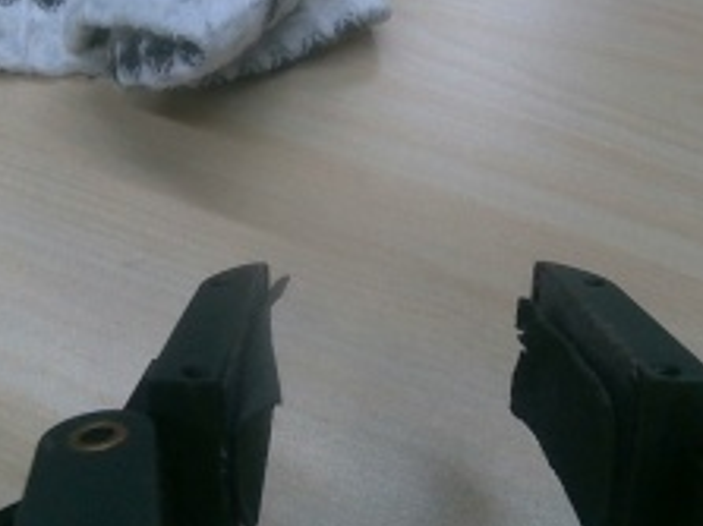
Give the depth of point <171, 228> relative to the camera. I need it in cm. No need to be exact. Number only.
15
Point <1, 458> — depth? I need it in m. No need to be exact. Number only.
0.12
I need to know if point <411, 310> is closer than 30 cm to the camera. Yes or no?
Yes.
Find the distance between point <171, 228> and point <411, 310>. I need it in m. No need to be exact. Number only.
0.06
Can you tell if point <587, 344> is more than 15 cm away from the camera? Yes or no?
No.
